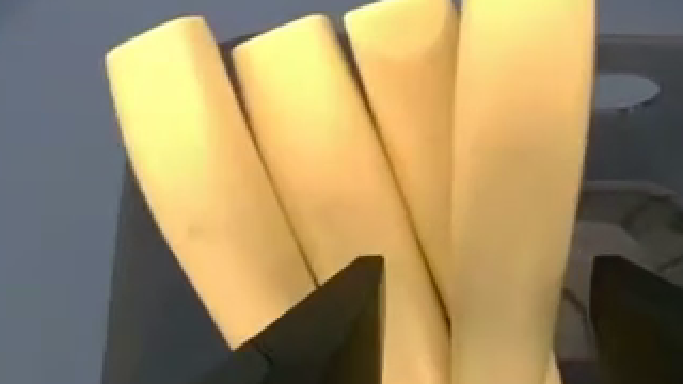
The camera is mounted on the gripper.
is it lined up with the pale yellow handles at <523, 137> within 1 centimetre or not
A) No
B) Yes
A
